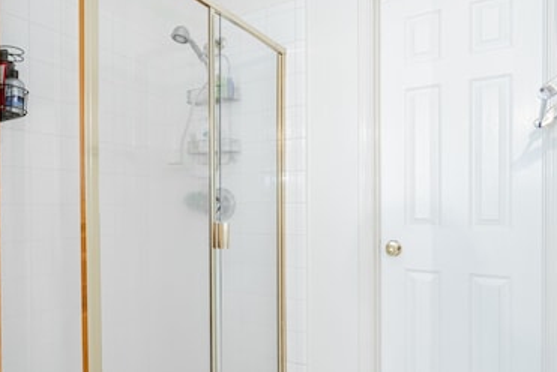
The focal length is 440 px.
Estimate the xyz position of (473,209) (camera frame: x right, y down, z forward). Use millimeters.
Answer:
(760, 98, 1859)

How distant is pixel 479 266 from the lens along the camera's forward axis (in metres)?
1.84

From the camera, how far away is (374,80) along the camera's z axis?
2002 mm

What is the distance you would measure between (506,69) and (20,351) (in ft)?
6.52

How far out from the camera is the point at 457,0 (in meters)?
1.92

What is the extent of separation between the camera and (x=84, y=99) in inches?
43.4

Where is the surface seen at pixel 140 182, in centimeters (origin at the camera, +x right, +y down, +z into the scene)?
(-43, -1, 131)

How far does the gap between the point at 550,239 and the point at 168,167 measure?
136 centimetres

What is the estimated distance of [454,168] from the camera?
1.90 metres

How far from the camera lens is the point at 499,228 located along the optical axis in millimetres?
1816

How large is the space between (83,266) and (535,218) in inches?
63.1

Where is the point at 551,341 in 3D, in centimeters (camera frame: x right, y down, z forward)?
(94, 55, 165)

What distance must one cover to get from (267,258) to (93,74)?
3.87 feet

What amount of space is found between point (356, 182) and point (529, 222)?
2.11ft

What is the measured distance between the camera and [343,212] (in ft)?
6.51

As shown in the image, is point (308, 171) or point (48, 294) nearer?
point (48, 294)

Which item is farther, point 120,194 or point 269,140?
point 269,140

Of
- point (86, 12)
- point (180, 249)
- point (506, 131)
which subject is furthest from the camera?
point (506, 131)

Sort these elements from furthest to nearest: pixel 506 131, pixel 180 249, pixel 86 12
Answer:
pixel 506 131, pixel 180 249, pixel 86 12

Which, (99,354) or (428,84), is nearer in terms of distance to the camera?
(99,354)

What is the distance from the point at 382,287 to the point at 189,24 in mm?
1342

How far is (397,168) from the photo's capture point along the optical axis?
1987mm

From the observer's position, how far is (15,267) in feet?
4.10
